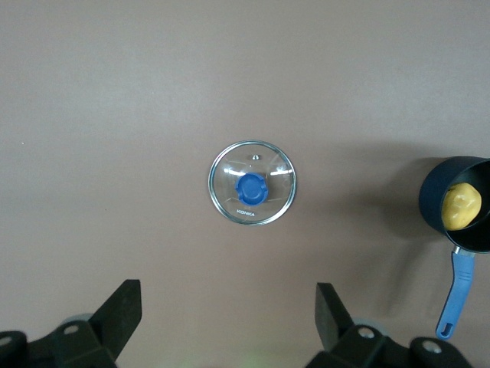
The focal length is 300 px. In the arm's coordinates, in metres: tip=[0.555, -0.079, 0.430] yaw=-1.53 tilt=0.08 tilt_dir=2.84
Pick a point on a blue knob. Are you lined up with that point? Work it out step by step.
Blue knob: pixel (250, 187)
Going straight down, the gripper lands at: (247, 186)
Error right in the picture ≈ 0.006 m
Error up in the picture ≈ -0.001 m
Picture right, in the arm's axes = (cos(yaw), sin(yaw)) = (cos(-1.53), sin(-1.53)) = (0.041, -0.999)
Picture up, in the arm's axes = (-sin(yaw), cos(yaw)) = (0.999, 0.041)
Move = error right · picture right + error up · picture up = 0.006 · (0.041, -0.999) + (-0.001) · (0.999, 0.041) = (-0.001, -0.006) m
New position = tip + move = (0.555, -0.079) + (-0.001, -0.006) = (0.554, -0.085) m
Distance to move = √((-0.001)² + (-0.006)²) = 0.006 m
Lined up (within 0.02 m)? 0.006 < 0.02, so yes
